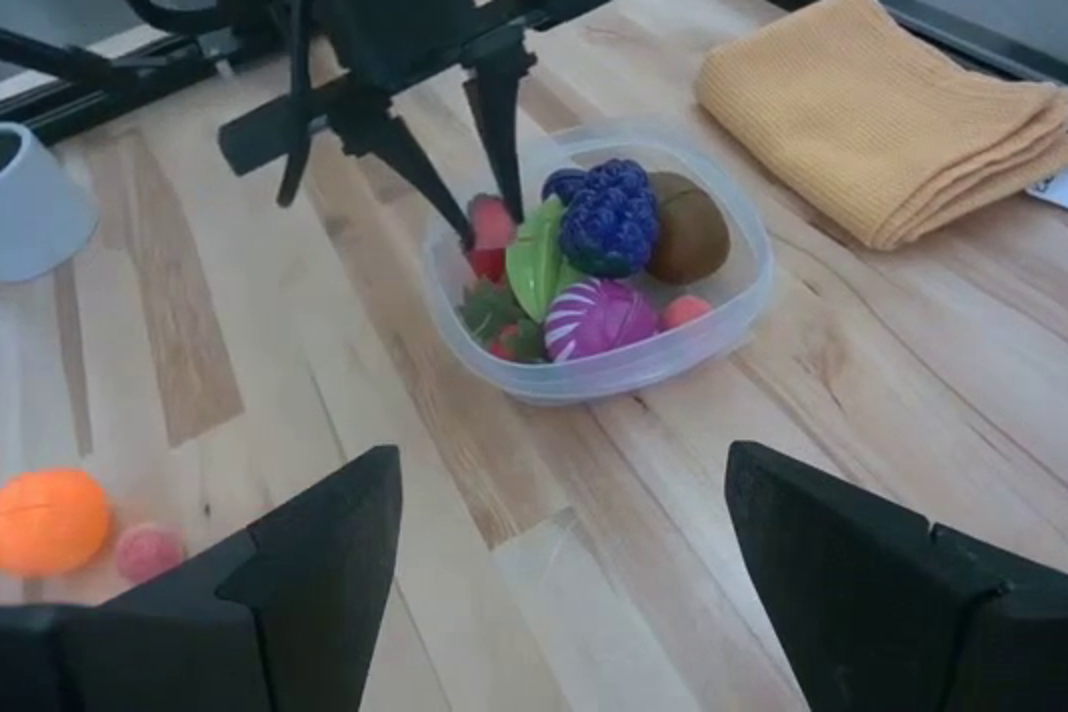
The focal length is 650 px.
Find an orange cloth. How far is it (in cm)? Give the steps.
Position in the image: (895, 135)
Edge pixels: (719, 48), (1019, 191)
Size in the image = sqrt((1019 - 719)**2 + (191 - 48)**2) = 332 px
Physical size ~ 19.7 cm
Depth = focal length * physical size / size in the image = 650 * 19.7 / 332 = 38.6 cm
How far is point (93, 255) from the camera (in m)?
0.49
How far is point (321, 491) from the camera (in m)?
0.09
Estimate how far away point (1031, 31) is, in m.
1.76
